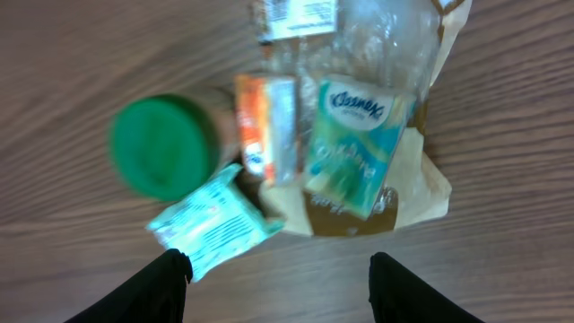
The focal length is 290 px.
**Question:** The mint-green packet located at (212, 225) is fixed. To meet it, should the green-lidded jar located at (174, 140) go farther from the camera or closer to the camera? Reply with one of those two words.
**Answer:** farther

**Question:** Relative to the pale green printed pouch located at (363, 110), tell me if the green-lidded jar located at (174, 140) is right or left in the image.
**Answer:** left

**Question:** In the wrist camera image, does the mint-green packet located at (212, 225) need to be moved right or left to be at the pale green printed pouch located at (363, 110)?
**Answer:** right

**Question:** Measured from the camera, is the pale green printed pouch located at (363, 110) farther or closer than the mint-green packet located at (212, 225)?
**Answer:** closer

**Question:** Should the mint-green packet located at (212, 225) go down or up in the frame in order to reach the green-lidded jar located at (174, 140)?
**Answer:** up

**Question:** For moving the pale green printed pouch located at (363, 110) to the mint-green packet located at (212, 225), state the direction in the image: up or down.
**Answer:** down

